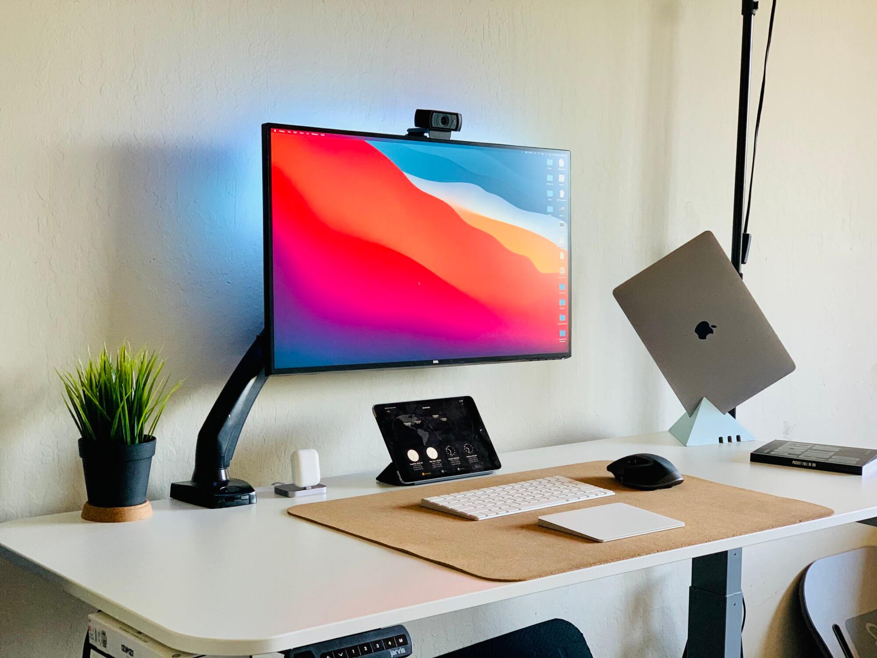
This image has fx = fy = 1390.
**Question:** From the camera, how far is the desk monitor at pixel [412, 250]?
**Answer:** 2.406 m

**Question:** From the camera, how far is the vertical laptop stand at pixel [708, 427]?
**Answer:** 2.693 m

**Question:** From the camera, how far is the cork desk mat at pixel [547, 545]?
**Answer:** 1.906 m

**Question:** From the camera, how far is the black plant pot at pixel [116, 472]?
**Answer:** 2.030 m

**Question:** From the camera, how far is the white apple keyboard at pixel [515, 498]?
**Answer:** 2.142 m

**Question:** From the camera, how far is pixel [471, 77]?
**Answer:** 2.630 m

